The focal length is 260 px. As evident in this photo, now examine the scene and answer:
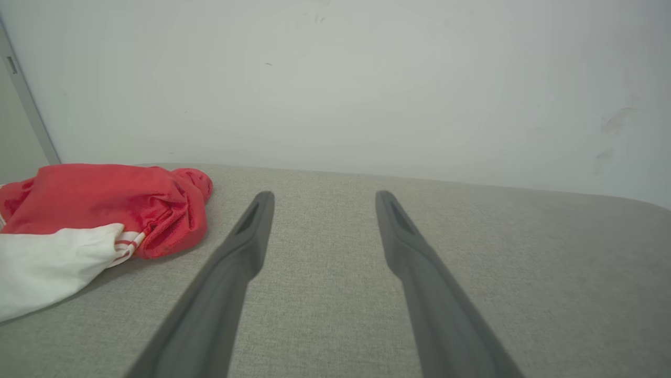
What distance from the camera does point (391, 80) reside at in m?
0.564

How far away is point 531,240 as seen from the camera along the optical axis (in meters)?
0.318

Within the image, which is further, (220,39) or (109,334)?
(220,39)

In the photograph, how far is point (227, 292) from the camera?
0.067 m

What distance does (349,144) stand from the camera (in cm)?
63.6

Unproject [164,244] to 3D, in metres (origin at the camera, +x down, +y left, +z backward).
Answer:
(0.063, 0.165, -0.250)

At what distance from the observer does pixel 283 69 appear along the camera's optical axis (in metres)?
0.558

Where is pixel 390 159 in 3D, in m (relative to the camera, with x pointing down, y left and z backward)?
(-0.052, -0.147, -0.654)

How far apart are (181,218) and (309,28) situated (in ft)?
1.466

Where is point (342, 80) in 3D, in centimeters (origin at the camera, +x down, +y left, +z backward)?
(-21.9, -2.1, -56.7)

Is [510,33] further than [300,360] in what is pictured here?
Yes

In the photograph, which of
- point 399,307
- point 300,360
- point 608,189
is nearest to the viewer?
point 300,360

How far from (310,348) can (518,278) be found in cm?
22.3

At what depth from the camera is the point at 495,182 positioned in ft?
2.234

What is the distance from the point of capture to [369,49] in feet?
1.762

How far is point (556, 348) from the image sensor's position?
0.202 m

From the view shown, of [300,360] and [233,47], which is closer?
[300,360]

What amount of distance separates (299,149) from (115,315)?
48.7cm

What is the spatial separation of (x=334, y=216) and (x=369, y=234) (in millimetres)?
53

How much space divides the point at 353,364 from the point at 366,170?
0.511 metres

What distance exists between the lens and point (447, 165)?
25.99 inches

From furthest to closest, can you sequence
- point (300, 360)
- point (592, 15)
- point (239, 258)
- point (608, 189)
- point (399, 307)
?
point (608, 189), point (592, 15), point (399, 307), point (300, 360), point (239, 258)

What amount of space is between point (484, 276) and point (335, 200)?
0.203m
